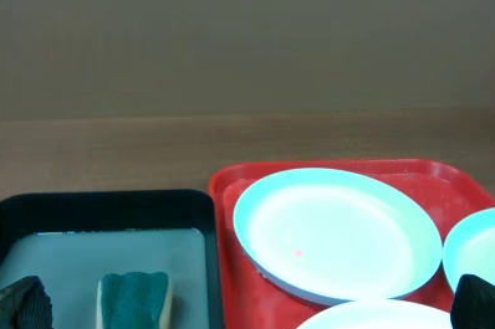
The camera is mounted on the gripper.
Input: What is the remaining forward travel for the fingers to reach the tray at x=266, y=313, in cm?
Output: 15 cm
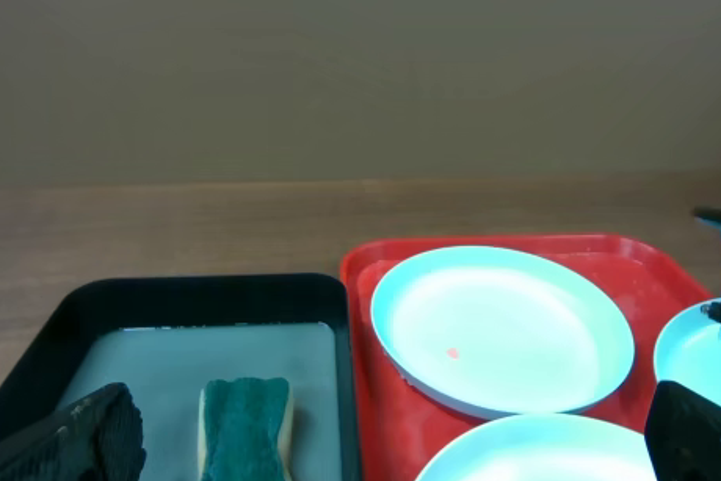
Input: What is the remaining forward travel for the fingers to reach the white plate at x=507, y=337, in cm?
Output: 23 cm
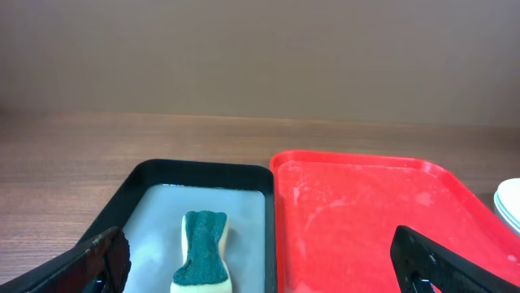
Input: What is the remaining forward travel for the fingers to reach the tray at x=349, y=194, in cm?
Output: 24 cm
